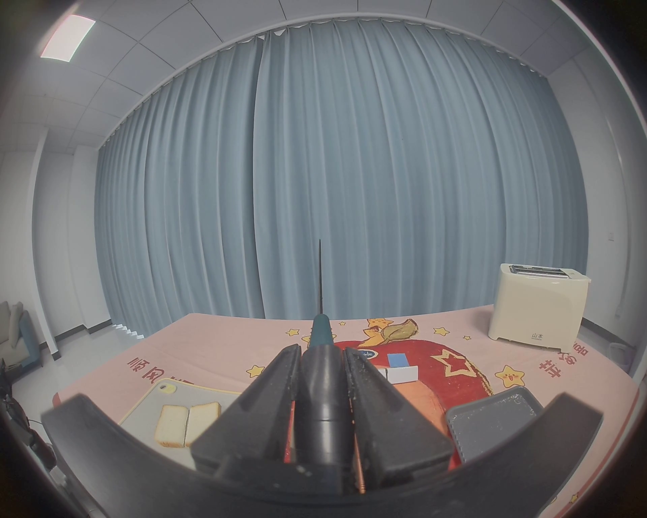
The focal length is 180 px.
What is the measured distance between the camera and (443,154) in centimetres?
76.7

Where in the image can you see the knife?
[319,277]

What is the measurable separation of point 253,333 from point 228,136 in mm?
1181

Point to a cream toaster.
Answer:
(537, 304)

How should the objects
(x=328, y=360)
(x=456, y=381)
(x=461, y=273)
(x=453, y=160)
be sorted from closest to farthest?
(x=328, y=360) → (x=456, y=381) → (x=453, y=160) → (x=461, y=273)

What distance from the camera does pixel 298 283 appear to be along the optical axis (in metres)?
1.002

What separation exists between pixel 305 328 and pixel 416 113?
3.968 ft

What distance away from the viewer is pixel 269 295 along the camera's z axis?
1.010 meters

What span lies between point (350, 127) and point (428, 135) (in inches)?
17.27

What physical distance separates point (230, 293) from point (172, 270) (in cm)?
61.5

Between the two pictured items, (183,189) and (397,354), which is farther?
(183,189)

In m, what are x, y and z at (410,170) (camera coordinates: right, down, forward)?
(0.467, -0.479, 0.826)

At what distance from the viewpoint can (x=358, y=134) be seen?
0.822 meters

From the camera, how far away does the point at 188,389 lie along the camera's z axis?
0.222 metres

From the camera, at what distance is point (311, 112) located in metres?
0.835

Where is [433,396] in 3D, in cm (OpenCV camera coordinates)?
(17.4, 21.6, 20.4)

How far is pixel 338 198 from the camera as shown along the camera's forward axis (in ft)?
2.992

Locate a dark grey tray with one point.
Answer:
[496,419]

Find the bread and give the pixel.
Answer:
[181,422]

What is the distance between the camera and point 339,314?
1019 mm

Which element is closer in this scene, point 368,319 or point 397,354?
point 397,354
